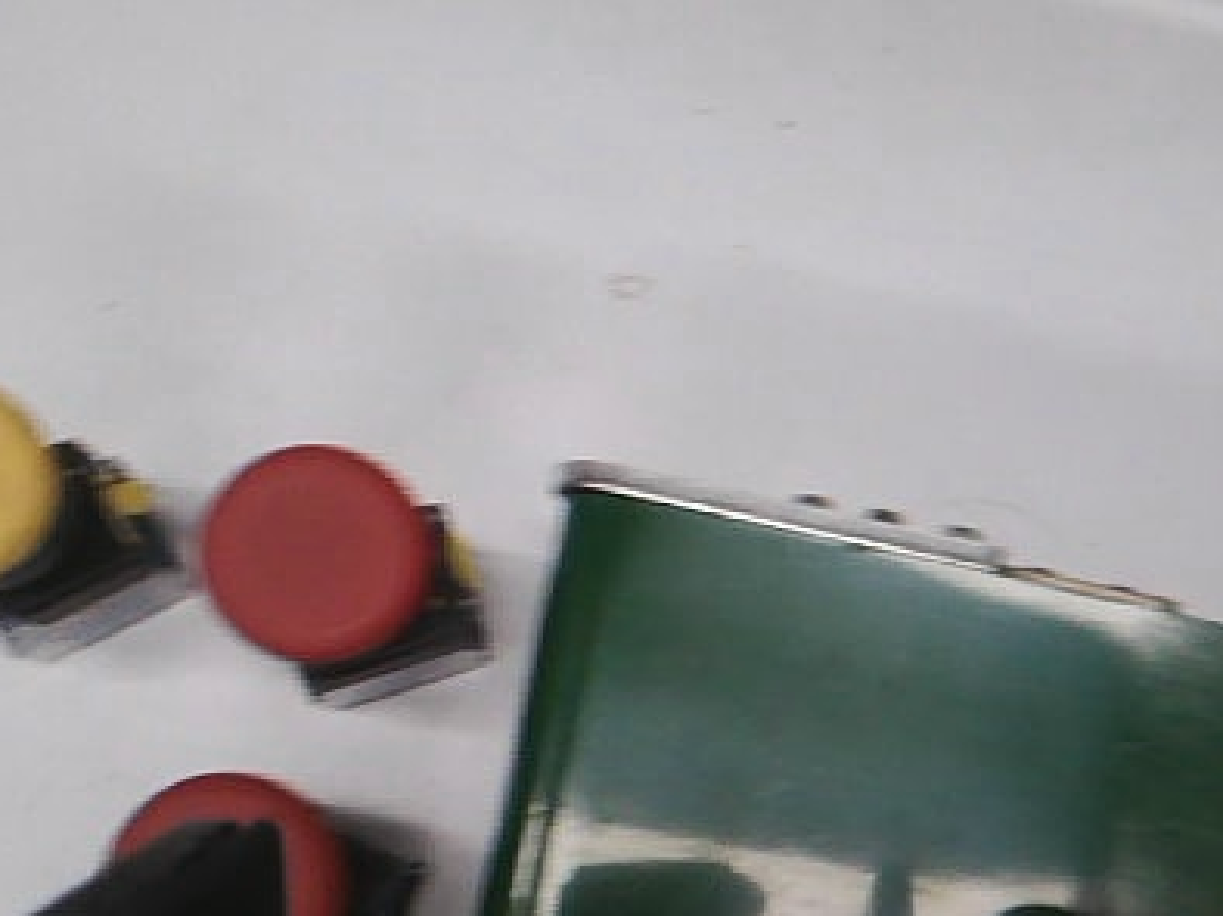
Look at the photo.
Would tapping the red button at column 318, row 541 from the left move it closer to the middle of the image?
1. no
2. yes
2
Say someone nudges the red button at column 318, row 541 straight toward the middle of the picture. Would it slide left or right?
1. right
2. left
1
